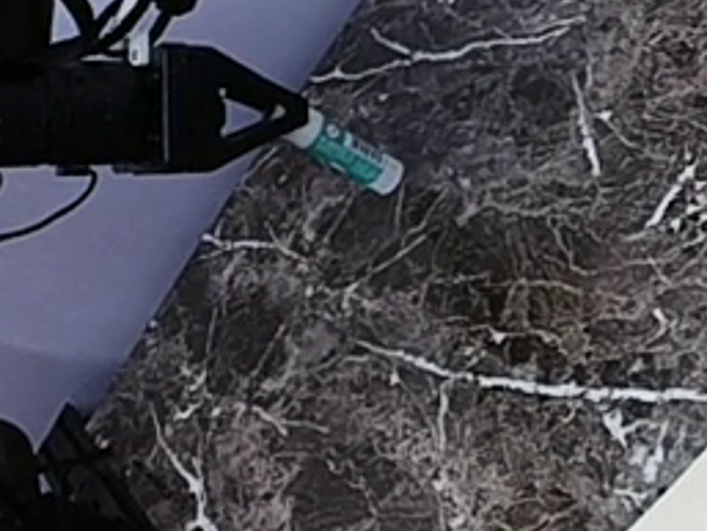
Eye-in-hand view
Seen from the camera, the surface at (x=75, y=480) lies at a depth of 28 in.
From where the picture was taken, the surface at (x=697, y=26) is about 19 in away.
The 3D distance between the surface at (x=634, y=20) and the surface at (x=540, y=152) comes to 4 in.
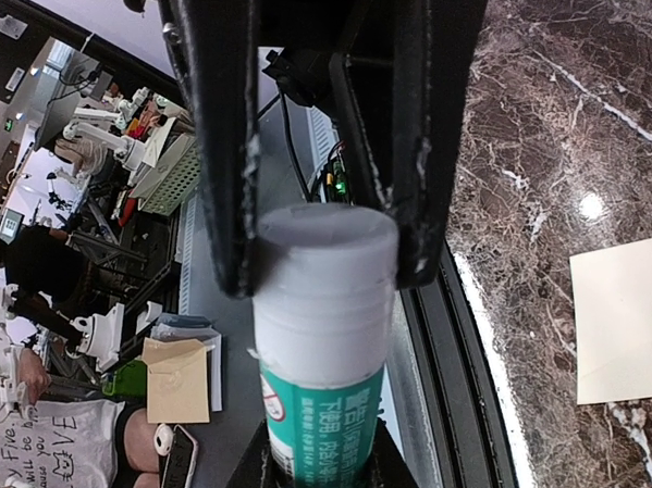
Seen from the camera, the surface at (x=93, y=195) lies at a depth of 121 in.
From where the picture was taken, the surface at (x=138, y=284) is about 104 in away.
The 3D distance between the surface at (x=138, y=284) and the surface at (x=493, y=117) comes to 112 in.
